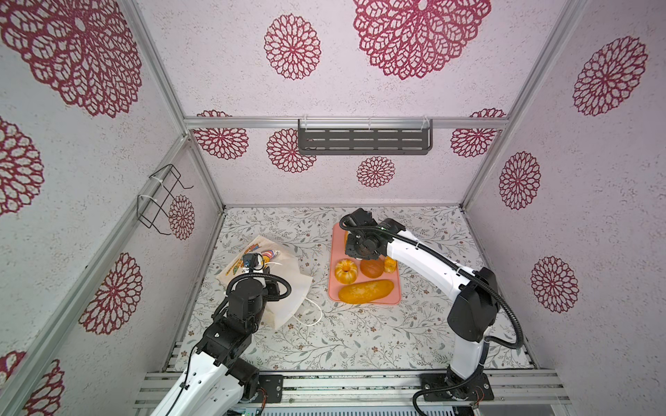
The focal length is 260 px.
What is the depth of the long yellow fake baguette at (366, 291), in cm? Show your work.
Edges: (339, 298), (394, 284)
Real size ≈ 20.7 cm
Apparent size = sqrt((394 - 339)^2 + (298 - 284)^2) = 57 px
Depth = focal length * real size / apparent size = 260 * 20.7 / 57 = 94.4 cm
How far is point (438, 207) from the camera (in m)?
1.244
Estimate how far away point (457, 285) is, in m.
0.487
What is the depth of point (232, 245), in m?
1.103
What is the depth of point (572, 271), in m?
0.734
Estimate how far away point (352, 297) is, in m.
0.891
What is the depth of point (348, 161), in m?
1.103
